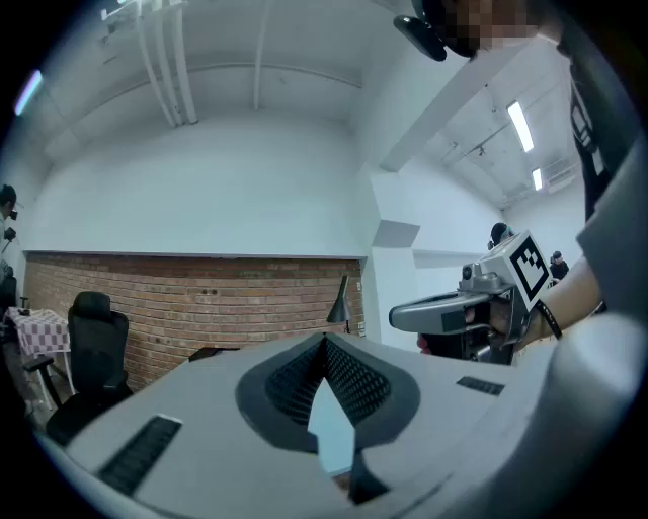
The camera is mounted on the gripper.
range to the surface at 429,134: 778 mm
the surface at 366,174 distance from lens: 1055 mm
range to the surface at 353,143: 1397 mm
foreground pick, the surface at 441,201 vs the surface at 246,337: the surface at 246,337
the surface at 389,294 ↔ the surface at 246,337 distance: 975 mm
